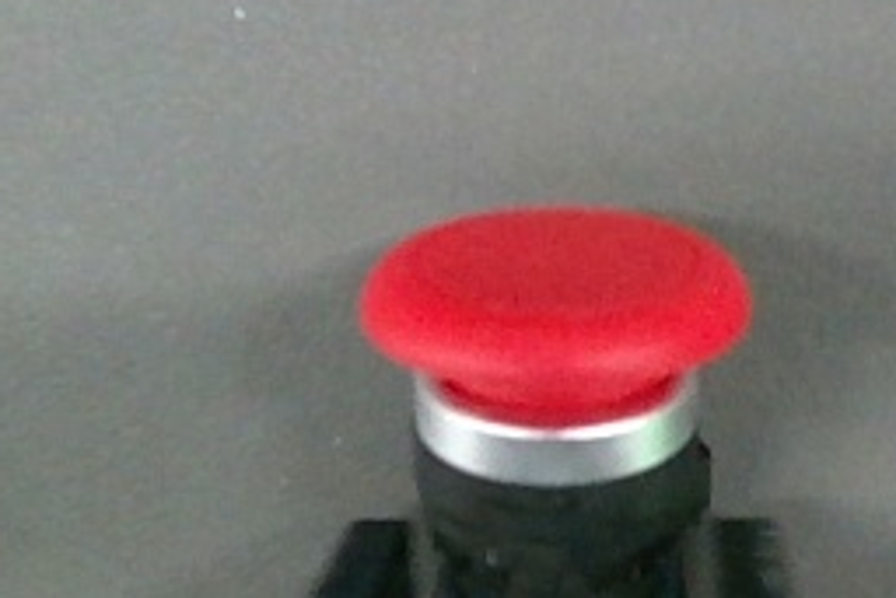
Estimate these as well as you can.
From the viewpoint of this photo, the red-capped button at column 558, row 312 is 5.1 inches away.
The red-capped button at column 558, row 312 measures 1.5 inches across.
